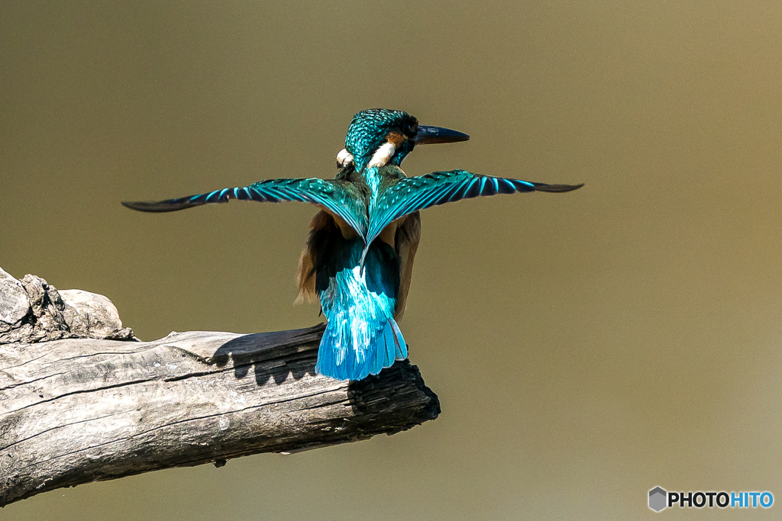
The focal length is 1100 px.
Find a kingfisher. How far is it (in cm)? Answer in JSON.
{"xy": [366, 233], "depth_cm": 52.5}
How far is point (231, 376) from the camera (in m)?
0.521
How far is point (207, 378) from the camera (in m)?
0.522
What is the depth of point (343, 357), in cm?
49.7
